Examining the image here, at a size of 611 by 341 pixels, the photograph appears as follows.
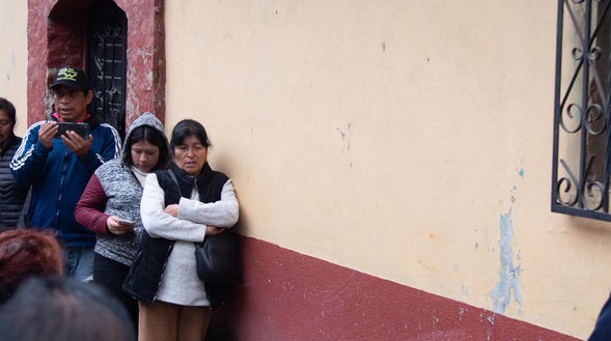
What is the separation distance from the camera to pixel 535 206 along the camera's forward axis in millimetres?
3935

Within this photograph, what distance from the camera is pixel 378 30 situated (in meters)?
4.78

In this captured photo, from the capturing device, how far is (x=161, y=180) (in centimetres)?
569

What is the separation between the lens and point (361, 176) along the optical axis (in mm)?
4923

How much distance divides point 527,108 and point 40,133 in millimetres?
3273

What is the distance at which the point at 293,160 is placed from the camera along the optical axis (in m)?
5.44

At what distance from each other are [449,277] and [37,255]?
193cm

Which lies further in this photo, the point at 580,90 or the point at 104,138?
the point at 104,138

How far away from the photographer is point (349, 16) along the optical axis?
197 inches

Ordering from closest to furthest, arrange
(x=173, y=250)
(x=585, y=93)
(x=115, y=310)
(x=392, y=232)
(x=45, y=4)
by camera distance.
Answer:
(x=115, y=310) → (x=585, y=93) → (x=392, y=232) → (x=173, y=250) → (x=45, y=4)

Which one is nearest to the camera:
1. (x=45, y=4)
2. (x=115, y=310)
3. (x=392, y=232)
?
(x=115, y=310)

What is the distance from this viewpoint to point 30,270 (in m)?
3.04

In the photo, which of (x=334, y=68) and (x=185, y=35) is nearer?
(x=334, y=68)

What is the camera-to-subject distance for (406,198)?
4.63m

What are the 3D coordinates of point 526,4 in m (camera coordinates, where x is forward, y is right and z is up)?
(3.97, 0.85, 0.64)

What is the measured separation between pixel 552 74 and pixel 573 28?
0.61 feet

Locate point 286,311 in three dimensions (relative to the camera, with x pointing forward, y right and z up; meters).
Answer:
(5.50, -0.10, -0.77)

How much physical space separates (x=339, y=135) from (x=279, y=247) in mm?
829

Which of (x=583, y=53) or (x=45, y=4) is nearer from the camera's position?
(x=583, y=53)

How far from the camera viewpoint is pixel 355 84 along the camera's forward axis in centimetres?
495

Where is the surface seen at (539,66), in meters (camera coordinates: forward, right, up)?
(3.91, 0.89, 0.39)

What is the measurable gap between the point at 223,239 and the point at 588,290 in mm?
2498

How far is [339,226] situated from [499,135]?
122 cm
